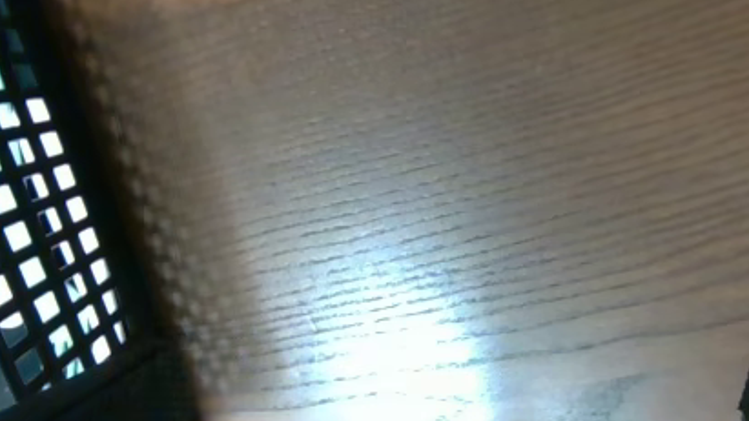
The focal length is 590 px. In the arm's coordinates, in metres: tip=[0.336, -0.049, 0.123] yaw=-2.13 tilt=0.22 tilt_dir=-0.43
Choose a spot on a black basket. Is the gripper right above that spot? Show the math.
Black basket: at (33, 274)
Spot straight below the gripper: (472, 196)
Offset right in the image: about -0.138 m
Offset up in the image: about -0.013 m
Image right, in the arm's axes = (cos(yaw), sin(yaw)) = (cos(-2.13), sin(-2.13)) = (-0.531, -0.848)
Image up, in the arm's axes = (-sin(yaw), cos(yaw)) = (0.848, -0.531)
Move = offset right * image right + offset up * image up = -0.138 * (-0.531, -0.848) + (-0.013) * (0.848, -0.531) = (0.062, 0.124) m
Target = tip + move = (0.336, -0.049) + (0.062, 0.124) = (0.398, 0.075) m
Distance to move = sqrt(0.062^2 + 0.124^2) = 0.139 m
Lined up (within 0.02 m)? 0.139 >= 0.02, so no
